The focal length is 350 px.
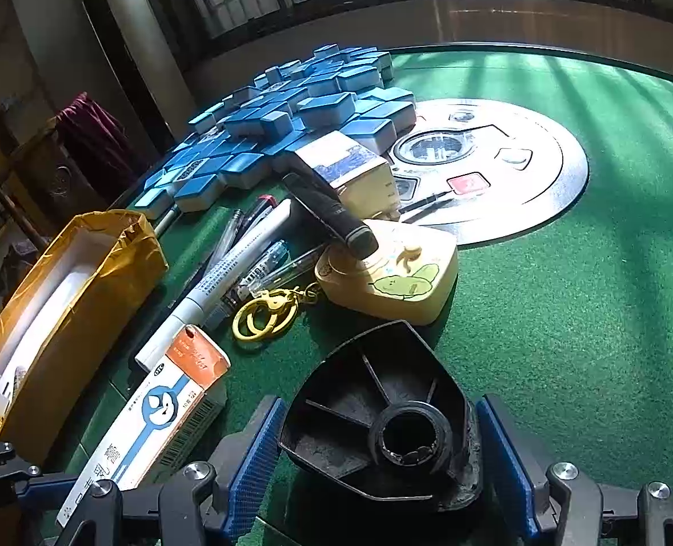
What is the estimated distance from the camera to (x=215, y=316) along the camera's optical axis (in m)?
0.184

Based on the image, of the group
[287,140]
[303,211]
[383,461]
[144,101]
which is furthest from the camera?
[144,101]

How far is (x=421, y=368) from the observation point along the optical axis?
0.114 meters

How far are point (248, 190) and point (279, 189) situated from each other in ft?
0.121

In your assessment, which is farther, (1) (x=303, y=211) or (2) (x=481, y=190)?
(1) (x=303, y=211)

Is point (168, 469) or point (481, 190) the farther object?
point (481, 190)

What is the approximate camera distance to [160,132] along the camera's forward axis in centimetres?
154.5

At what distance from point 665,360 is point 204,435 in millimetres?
213

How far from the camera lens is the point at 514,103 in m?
0.290

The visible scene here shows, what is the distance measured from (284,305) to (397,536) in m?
0.122

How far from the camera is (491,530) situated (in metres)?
0.084

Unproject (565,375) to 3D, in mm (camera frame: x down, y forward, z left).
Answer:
(38, 112, -89)

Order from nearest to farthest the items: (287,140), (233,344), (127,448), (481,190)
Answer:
(127,448) → (233,344) → (481,190) → (287,140)

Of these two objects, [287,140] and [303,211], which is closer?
[303,211]

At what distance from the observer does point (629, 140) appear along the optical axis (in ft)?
0.676

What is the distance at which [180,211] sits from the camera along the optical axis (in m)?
0.328

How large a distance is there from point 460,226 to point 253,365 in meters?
0.133

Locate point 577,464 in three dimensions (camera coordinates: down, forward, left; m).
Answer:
(0.066, 0.088, -0.084)

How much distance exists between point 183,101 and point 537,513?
2031 millimetres

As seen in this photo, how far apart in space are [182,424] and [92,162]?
1.140 metres

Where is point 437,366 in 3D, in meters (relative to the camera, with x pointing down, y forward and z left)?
(0.031, 0.110, -0.033)

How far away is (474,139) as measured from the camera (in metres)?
0.250

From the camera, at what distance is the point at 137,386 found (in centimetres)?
17.9
